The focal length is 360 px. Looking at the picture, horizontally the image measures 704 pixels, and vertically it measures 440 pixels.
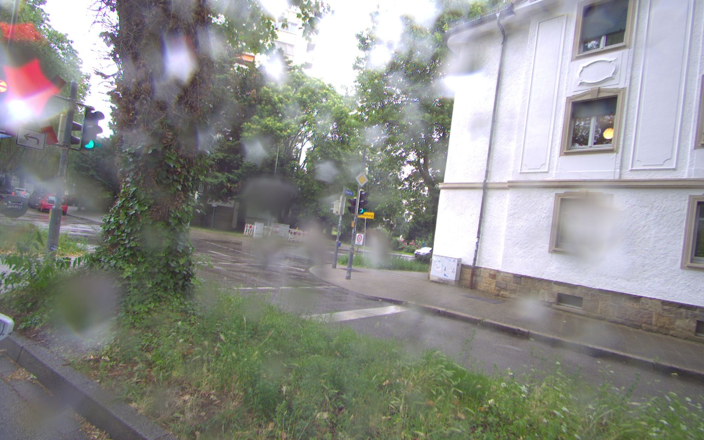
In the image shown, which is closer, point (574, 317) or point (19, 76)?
point (19, 76)

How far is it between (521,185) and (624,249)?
3456 millimetres

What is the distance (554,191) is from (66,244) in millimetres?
14012

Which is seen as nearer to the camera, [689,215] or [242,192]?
[689,215]

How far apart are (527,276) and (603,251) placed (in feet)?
7.35

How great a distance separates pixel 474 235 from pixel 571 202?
3435 millimetres

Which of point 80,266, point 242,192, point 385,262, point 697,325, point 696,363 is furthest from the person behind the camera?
point 242,192

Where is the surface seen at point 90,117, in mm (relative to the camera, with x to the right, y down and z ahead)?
(-5097, -2100, 7009)

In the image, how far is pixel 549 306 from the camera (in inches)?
441

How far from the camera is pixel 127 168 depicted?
31.6 metres

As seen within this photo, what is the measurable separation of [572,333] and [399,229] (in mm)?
55608

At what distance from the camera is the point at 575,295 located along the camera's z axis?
10744mm

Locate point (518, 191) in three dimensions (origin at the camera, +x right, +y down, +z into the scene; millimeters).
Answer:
(5629, -1242, 12340)

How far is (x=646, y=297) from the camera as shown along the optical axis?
376 inches

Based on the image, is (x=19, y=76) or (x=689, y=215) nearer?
(x=19, y=76)

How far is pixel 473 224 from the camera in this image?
542 inches

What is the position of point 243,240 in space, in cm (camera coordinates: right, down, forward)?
(-895, 81, 2937)

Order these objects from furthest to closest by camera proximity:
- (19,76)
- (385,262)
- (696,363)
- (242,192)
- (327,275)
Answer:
(242,192) → (385,262) → (327,275) → (696,363) → (19,76)

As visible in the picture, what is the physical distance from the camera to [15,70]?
20.1 feet

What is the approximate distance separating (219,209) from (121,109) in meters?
17.9

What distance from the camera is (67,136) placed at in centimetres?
684

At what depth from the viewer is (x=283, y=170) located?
114 feet

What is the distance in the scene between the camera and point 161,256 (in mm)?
4147
